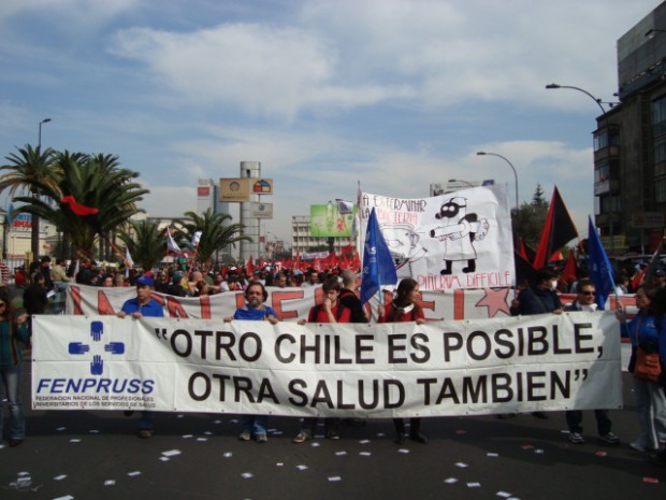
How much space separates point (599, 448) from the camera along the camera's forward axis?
19.3ft

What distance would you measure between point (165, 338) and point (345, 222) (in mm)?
64611

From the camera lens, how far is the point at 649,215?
42312 mm

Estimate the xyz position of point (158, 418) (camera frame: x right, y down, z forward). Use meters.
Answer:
(-1.98, 1.91, 7.20)

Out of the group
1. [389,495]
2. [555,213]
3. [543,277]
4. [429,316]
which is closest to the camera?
[389,495]

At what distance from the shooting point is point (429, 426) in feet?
22.2

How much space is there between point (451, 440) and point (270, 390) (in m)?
1.85

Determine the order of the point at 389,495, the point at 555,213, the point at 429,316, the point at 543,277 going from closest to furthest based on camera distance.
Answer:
the point at 389,495 < the point at 543,277 < the point at 555,213 < the point at 429,316

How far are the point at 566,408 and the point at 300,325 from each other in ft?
8.74

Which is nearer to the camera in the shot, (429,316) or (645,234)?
(429,316)

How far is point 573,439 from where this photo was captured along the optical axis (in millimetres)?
6098

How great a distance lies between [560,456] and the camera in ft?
18.7

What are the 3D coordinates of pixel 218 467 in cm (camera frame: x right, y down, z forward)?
(-98, 185, 542)

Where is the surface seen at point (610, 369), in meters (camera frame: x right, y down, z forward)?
(2.66, 1.14, 6.07)

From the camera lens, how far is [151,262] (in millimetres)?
33875

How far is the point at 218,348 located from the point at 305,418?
112 centimetres

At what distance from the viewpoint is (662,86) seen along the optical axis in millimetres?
46031

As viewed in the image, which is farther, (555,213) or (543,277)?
(555,213)

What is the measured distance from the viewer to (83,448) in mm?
5973

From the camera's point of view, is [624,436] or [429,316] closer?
[624,436]

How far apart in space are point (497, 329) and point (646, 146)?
164 ft

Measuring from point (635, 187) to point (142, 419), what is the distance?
5240 centimetres

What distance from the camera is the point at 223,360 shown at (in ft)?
20.7
